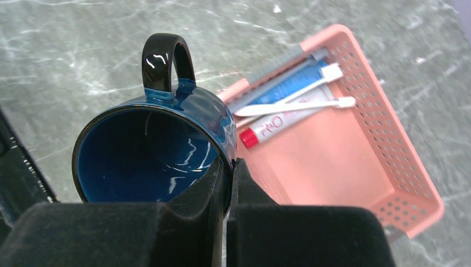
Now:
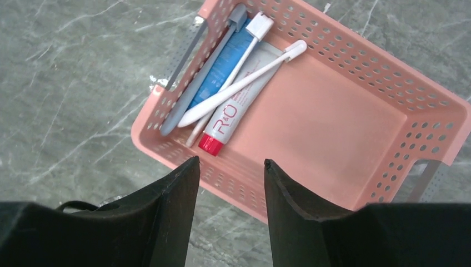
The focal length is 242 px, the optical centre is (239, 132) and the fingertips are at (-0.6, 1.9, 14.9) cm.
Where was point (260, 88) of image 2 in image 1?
[305, 116]
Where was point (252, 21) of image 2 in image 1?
[328, 66]
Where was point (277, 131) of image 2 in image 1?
[299, 153]
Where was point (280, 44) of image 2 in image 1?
[335, 91]
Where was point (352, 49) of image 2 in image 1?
[387, 125]
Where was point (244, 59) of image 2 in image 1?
[308, 90]
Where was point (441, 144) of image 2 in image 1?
[411, 222]
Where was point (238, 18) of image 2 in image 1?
[318, 57]
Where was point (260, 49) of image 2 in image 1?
[320, 87]
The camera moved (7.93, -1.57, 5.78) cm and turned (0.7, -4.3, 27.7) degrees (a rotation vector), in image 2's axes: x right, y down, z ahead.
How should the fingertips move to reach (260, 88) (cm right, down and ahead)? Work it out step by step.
Same point in image 1: (305, 116)
Lens distortion: small
Without the rotation = (305, 116) rotated by (-0.7, 4.3, -27.7) degrees = (309, 85)
Disparity in x = 309 - 260 = 49 px
Pixels from centre = 309 - 239 = 70 px
Depth = (focal length * move right - pixels from centre * move ahead) / disparity = (242 * 7.93 - 70 * 5.78) / 49 = (1919.06 - 404.6) / 49 = 1514.46 / 49 = 30.9 cm
Right of the camera = (x - centre x) * depth / focal length = (260 - 239) * 30.9 / 242 = 2.7 cm
Down from the camera = (y - centre y) * depth / focal length = (88 - 132) * 30.9 / 242 = -5.6 cm
Offset = (right, down, depth) - fingertips = (2.7, -5.6, 30.9) - (-0.6, 1.9, 14.9) = (3.3, -7.5, 16.0) cm
Would the fingertips close on that exact spot? no
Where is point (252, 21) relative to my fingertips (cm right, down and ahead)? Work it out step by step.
Same point in image 1: (328, 66)
Lens distortion: small
Without the rotation = (328, 66) rotated by (-0.7, 4.3, -27.7) degrees = (306, 29)
Disparity in x = 306 - 252 = 54 px
Pixels from centre = 306 - 239 = 67 px
Depth = (focal length * move right - pixels from centre * move ahead) / disparity = (242 * 7.93 - 67 * 5.78) / 54 = (1919.06 - 387.26) / 54 = 1531.8 / 54 = 28.4 cm
Right of the camera = (x - centre x) * depth / focal length = (252 - 239) * 28.4 / 242 = 1.5 cm
Down from the camera = (y - centre y) * depth / focal length = (21 - 132) * 28.4 / 242 = -13.0 cm
Offset = (right, down, depth) - fingertips = (1.5, -13.0, 28.4) - (-0.6, 1.9, 14.9) = (2.1, -14.9, 13.5) cm
Would the fingertips close on that exact spot? no
